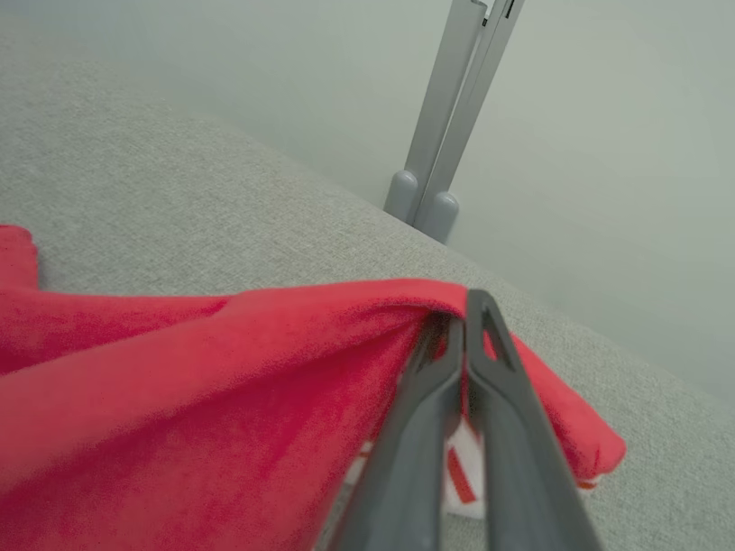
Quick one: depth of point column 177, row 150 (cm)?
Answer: Around 32 cm.
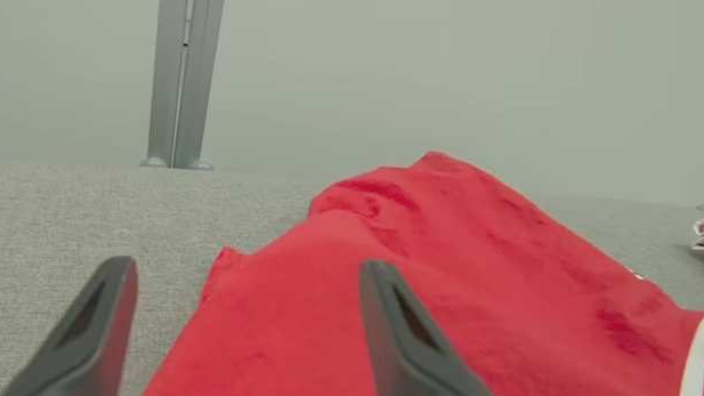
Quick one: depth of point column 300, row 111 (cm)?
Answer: Around 77 cm.
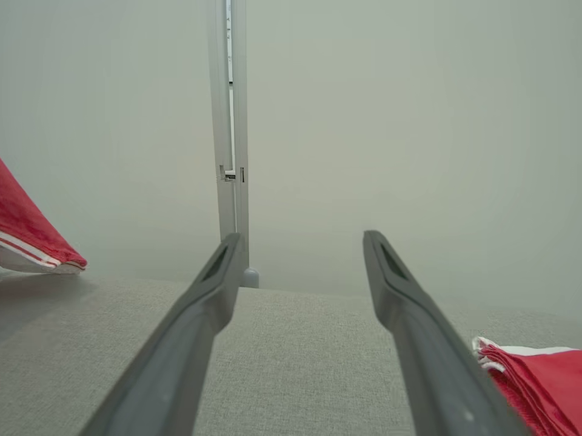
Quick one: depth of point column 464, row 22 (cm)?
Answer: Around 55 cm.
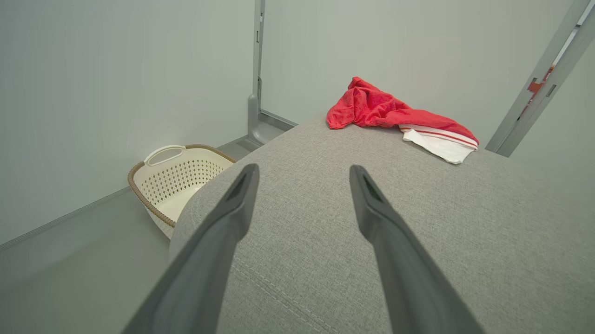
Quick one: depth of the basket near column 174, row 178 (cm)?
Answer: Around 69 cm.
